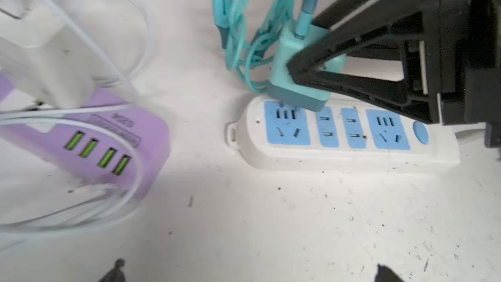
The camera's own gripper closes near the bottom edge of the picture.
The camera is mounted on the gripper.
### Does the white power strip at <352, 137> lie left or right of the jaws?
right

### pointing line of jaws within 50 mm of the teal plug at <283, 89>
Reply YES or NO.
YES

### What translation, sideways and vertical only, points the jaws at the purple power strip at <142, 128>, in mm?
68 mm to the left; 5 mm up

### How much reach is still needed along the approach axis to get level with the white power strip at <352, 137>, in mm?
approx. 126 mm

### Where along the depth axis is the purple power strip at <142, 128>, counting from the camera, in mm?
approx. 177 mm

